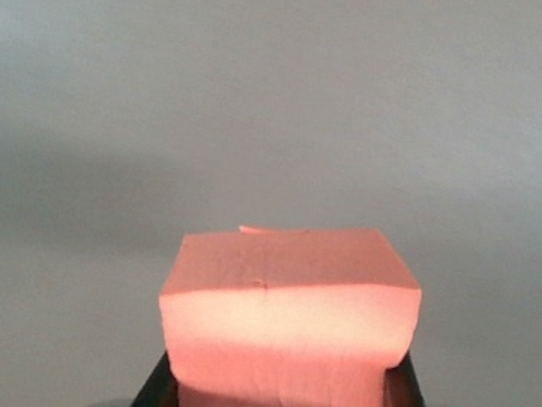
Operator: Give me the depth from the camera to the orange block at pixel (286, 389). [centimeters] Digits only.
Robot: 14.0
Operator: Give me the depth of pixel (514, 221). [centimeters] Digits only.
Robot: 39.4
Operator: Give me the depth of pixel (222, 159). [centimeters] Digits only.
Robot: 38.6
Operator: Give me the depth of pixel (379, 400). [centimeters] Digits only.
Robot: 14.1
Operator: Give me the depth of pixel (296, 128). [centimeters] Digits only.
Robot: 38.3
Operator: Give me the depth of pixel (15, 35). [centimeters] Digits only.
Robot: 37.2
